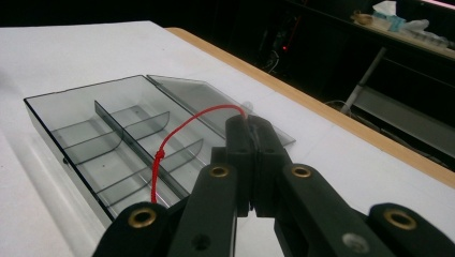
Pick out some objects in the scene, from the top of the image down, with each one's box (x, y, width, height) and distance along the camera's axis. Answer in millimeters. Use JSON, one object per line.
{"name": "tissue box", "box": [372, 11, 34, 21], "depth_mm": 1034}
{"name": "clear plastic compartment box", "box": [25, 75, 213, 150], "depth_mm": 228}

